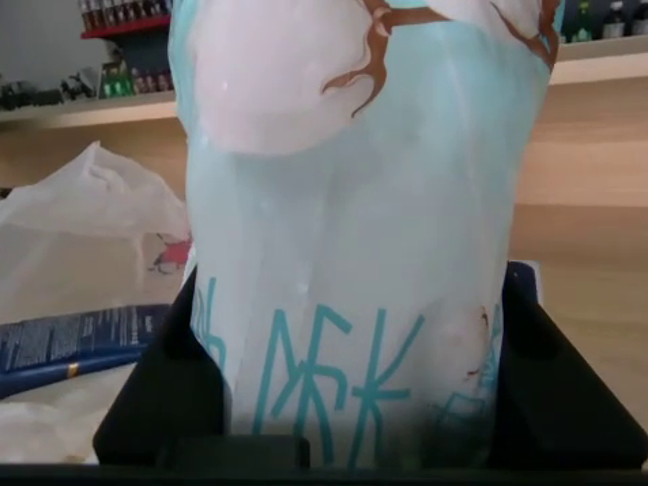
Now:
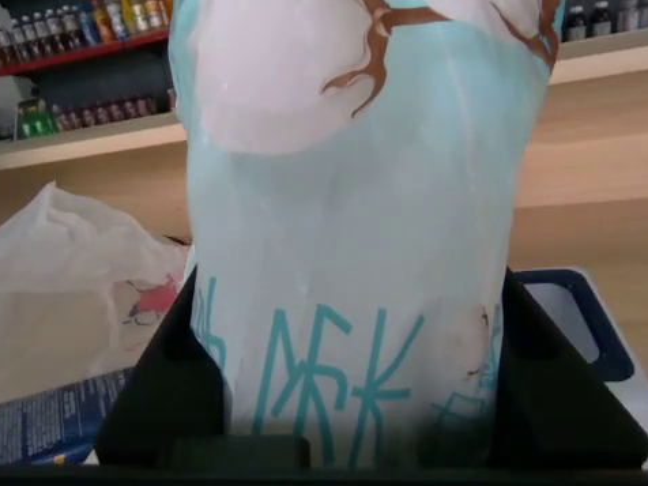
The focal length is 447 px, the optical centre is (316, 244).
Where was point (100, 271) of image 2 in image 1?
[131, 222]
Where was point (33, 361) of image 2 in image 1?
[69, 290]
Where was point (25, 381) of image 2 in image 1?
[61, 306]
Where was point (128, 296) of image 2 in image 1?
[156, 247]
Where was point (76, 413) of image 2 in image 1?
[92, 334]
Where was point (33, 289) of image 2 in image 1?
[74, 230]
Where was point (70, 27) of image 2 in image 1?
out of view
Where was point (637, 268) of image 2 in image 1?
[625, 274]
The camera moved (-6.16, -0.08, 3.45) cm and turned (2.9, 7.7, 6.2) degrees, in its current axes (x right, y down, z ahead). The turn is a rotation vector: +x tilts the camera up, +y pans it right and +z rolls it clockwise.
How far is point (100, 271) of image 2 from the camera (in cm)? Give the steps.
Same point in image 1: (131, 222)
Lens distortion: small
Corrected for the turn = (131, 222) rotated by (-2.9, -7.7, -6.2) degrees = (56, 269)
Parallax in x = 56 − 100 = -44 px
Pixels from centre = 56 − 316 = -260 px
Depth = (focal length × move right − pixels from centre × move ahead) ÷ parallax = (447 × (-6.16) − (-260) × 3.45) ÷ (-44) = (-2753.52 − (-897)) ÷ (-44) = -1856.52 ÷ (-44) = 42.2 cm
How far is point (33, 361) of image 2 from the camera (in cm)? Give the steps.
Same point in image 1: (69, 290)
Lens distortion: small
Corrected for the turn = (69, 290) rotated by (-2.9, -7.7, -6.2) degrees = (-10, 351)
Parallax in x = -10 − 33 = -43 px
Pixels from centre = -10 − 316 = -326 px
Depth = (focal length × move right − pixels from centre × move ahead) ÷ parallax = (447 × (-6.16) − (-326) × 3.45) ÷ (-43) = (-2753.52 − (-1124.7)) ÷ (-43) = -1628.82 ÷ (-43) = 37.9 cm
